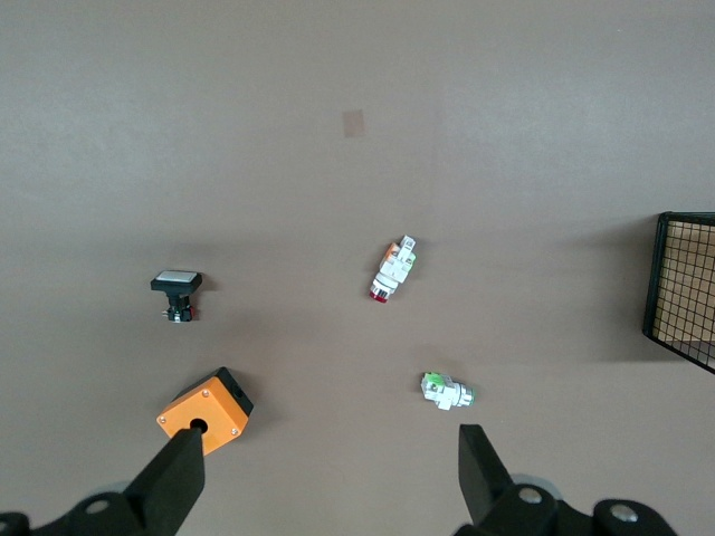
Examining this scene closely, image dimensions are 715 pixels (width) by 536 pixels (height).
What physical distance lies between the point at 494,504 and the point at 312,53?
486 millimetres

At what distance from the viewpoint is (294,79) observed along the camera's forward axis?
0.48 m

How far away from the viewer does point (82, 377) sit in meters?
0.57

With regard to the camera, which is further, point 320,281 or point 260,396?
point 260,396

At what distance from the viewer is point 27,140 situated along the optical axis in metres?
0.50

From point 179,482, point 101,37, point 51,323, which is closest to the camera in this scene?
point 179,482

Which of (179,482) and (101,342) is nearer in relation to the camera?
(179,482)

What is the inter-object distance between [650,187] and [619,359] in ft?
0.71

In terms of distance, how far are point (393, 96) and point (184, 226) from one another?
0.29m

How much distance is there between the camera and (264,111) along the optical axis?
1.615ft

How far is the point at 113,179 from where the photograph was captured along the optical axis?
51.0 centimetres

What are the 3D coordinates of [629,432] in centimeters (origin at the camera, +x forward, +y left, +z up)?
(57.7, -36.1, -21.5)

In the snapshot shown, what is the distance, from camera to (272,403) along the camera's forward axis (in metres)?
0.57

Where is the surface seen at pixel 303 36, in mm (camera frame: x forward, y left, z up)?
(475, 64, 261)

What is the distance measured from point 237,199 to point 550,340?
42.6 cm

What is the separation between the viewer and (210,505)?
0.61 meters

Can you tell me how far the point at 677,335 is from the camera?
0.50 metres

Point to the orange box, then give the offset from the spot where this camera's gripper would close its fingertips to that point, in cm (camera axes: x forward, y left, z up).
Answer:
(205, 408), offset (33.9, 17.2, -9.6)
